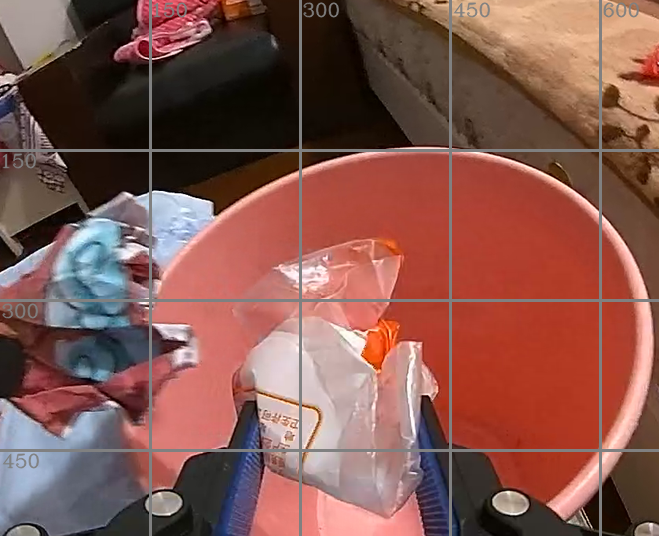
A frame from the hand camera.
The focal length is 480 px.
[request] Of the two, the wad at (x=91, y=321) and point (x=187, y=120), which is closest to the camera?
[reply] the wad at (x=91, y=321)
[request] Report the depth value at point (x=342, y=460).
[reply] about 9.5 centimeters
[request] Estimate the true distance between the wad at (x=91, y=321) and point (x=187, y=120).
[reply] about 126.3 centimeters
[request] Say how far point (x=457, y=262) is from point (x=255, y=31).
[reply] about 119.1 centimeters
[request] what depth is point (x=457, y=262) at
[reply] about 28.9 centimeters
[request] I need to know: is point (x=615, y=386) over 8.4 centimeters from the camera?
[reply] yes
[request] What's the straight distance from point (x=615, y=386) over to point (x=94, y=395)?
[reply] about 18.0 centimeters
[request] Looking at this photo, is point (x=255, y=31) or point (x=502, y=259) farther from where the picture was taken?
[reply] point (x=255, y=31)
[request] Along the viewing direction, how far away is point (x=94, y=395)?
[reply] about 13.3 centimeters
